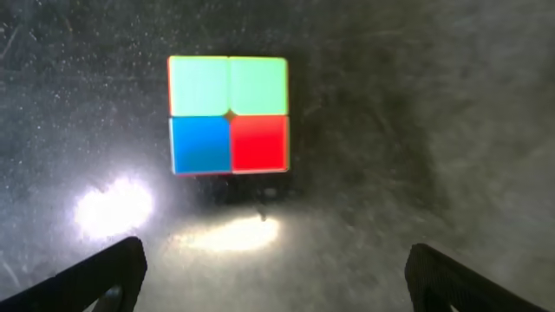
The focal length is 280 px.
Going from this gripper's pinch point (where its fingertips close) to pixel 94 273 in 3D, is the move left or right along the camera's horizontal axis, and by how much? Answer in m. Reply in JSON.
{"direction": "left", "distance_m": 0.047}

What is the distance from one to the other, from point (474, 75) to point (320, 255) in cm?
16.3

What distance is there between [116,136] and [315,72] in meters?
0.125

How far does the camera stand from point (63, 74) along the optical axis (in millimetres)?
156

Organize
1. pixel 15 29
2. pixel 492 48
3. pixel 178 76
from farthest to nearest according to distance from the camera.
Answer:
1. pixel 492 48
2. pixel 15 29
3. pixel 178 76

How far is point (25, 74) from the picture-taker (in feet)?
0.504

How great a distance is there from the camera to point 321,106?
18.0 centimetres

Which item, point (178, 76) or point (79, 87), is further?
point (79, 87)

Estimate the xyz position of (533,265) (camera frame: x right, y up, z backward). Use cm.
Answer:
(19.6, -8.1, -21.4)

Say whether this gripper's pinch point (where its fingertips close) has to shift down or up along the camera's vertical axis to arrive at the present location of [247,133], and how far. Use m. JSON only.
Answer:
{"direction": "up", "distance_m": 0.042}

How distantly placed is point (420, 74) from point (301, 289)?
0.163 meters

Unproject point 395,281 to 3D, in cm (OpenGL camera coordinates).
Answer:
(8.4, -8.6, -19.8)

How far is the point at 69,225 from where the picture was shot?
0.163 meters

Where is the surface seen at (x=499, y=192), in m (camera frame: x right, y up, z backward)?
(0.162, -0.025, -0.205)

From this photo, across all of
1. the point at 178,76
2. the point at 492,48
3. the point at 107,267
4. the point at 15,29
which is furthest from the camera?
the point at 492,48

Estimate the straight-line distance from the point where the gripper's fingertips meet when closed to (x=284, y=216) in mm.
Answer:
83

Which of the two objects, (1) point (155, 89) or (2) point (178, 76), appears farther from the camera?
(1) point (155, 89)

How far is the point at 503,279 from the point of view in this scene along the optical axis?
0.211 meters

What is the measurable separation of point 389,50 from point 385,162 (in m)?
0.073

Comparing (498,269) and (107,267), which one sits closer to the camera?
(107,267)

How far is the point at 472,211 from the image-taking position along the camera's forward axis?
20.3 centimetres

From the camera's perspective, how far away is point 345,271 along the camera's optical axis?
0.630ft

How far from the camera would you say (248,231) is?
18.0cm

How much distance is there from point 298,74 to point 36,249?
0.604 ft

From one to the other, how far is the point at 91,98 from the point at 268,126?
10.8 centimetres

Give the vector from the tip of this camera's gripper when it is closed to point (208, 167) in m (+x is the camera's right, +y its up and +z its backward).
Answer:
(-0.030, 0.027, -0.025)

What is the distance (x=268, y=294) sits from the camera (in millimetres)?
185
